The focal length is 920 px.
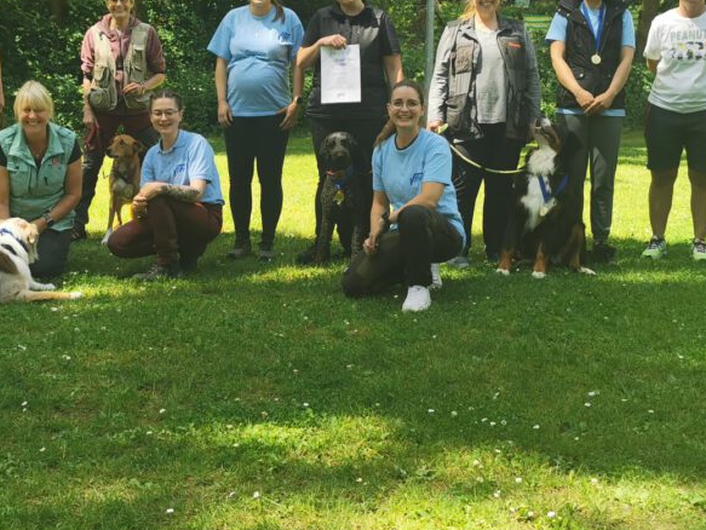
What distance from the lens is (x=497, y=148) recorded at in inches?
247

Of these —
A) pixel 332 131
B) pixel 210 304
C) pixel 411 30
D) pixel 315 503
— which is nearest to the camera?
pixel 315 503

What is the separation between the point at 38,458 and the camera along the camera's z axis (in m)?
3.33

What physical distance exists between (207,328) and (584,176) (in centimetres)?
290

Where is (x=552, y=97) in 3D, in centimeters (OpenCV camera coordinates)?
(468, -395, 2179)

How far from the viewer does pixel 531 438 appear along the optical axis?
3.60 meters

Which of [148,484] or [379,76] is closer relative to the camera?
[148,484]

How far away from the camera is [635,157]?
1605cm

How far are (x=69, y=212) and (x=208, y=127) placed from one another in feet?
38.4

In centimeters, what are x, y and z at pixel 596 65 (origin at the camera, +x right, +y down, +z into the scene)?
(167, -137, 638)

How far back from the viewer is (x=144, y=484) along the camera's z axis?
10.3 ft

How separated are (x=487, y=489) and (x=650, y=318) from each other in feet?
8.20

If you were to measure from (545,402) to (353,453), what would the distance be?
0.99 meters

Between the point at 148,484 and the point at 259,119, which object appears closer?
the point at 148,484

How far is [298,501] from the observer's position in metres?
3.06

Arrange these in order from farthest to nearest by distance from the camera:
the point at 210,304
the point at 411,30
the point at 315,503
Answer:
the point at 411,30
the point at 210,304
the point at 315,503

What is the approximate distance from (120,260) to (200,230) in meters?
0.91

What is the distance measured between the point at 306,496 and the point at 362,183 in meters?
3.44

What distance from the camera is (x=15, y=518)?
9.40 ft

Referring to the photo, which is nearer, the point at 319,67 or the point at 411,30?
the point at 319,67

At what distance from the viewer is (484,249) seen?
7014 mm

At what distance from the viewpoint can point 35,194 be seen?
5880 mm

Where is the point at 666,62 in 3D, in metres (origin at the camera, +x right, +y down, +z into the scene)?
(2.16, -1.40, 6.43)
